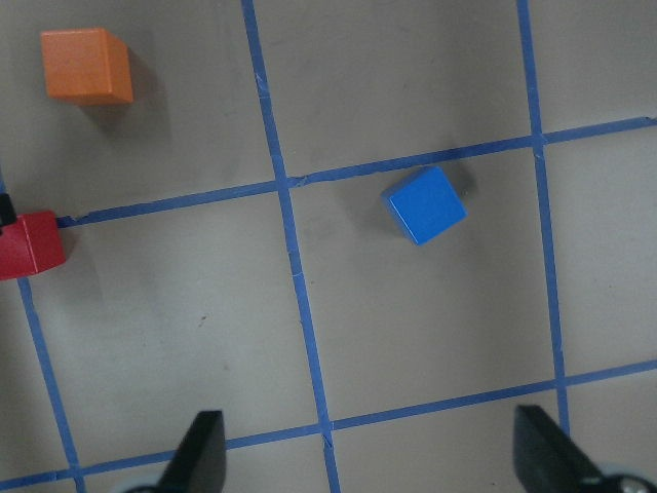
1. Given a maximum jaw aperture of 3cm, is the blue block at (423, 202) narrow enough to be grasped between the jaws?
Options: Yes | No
No
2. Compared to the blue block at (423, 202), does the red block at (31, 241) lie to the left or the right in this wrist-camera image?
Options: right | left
left
